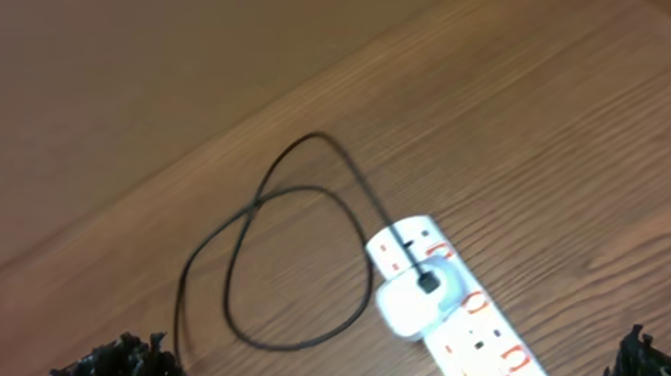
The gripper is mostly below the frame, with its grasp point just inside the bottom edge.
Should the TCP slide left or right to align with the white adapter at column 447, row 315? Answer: Right
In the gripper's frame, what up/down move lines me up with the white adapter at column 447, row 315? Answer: Down by 184 mm
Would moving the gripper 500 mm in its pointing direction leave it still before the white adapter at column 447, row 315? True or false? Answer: False
